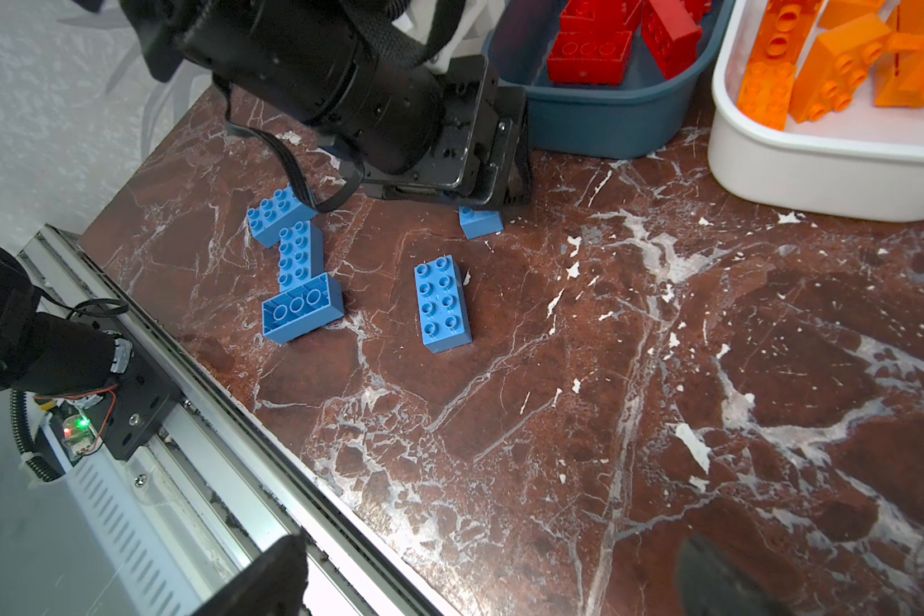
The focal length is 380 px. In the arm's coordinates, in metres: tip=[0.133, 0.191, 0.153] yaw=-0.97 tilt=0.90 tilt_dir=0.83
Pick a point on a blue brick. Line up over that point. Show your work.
Blue brick: pixel (439, 285)
Spot straight below the gripper: (552, 526)
Offset right in the picture ~ -0.069 m
Offset up in the picture ~ 0.153 m
Picture right, in the arm's axes = (cos(yaw), sin(yaw)) = (cos(-0.97), sin(-0.97)) = (0.565, -0.825)
Picture up, in the arm's axes = (-sin(yaw), cos(yaw)) = (0.825, 0.565)
Move = offset right * picture right + offset up * picture up = -0.069 * (0.565, -0.825) + 0.153 * (0.825, 0.565) = (0.087, 0.143) m
Target = tip + move = (0.133, 0.191) + (0.087, 0.143) = (0.220, 0.334) m
Length of the move = sqrt(0.087**2 + 0.143**2) = 0.167 m
Lined up to begin with (within 0.02 m)? 0.167 >= 0.02, so no
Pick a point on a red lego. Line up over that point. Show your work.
Red lego: pixel (587, 59)
Spot straight below the gripper: (552, 526)
Offset right in the picture ~ 0.059 m
Offset up in the picture ~ 0.330 m
Picture right, in the arm's axes = (cos(yaw), sin(yaw)) = (cos(-0.97), sin(-0.97)) = (0.565, -0.825)
Picture up, in the arm's axes = (-sin(yaw), cos(yaw)) = (0.825, 0.565)
Move = offset right * picture right + offset up * picture up = 0.059 * (0.565, -0.825) + 0.330 * (0.825, 0.565) = (0.306, 0.138) m
Target = tip + move = (0.133, 0.191) + (0.306, 0.138) = (0.439, 0.329) m
Length of the move = sqrt(0.306**2 + 0.138**2) = 0.336 m
Lined up to begin with (within 0.02 m)? 0.336 >= 0.02, so no
